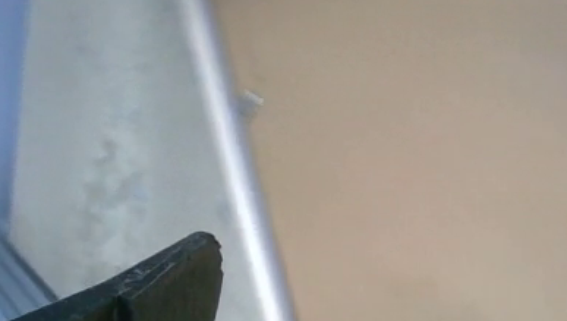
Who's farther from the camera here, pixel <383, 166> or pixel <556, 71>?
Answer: pixel <383, 166>
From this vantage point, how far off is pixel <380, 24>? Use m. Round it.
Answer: 0.31
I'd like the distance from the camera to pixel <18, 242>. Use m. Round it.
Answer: 0.69
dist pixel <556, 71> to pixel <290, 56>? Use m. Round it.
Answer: 0.16
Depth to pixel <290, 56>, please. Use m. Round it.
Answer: 0.36
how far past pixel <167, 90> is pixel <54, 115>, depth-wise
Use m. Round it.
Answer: 0.15
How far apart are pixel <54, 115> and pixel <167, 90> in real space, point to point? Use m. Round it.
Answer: 0.19
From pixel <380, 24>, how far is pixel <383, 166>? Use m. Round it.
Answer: 0.07
